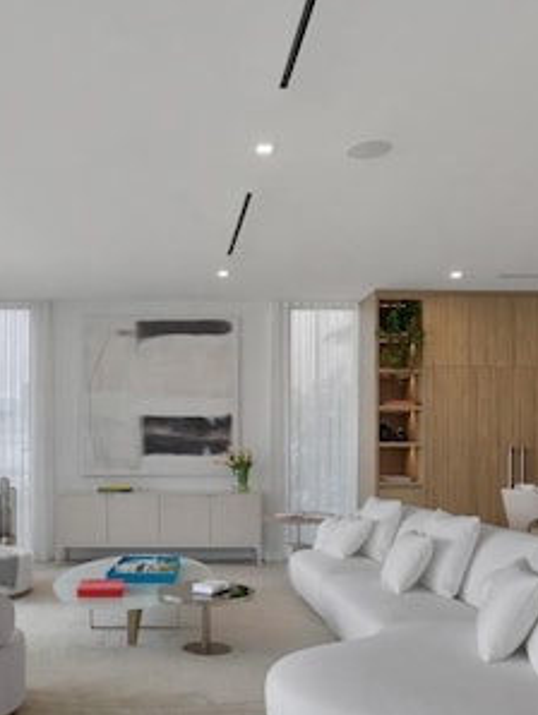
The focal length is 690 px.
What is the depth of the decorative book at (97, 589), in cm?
381.1
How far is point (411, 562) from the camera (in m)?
3.908
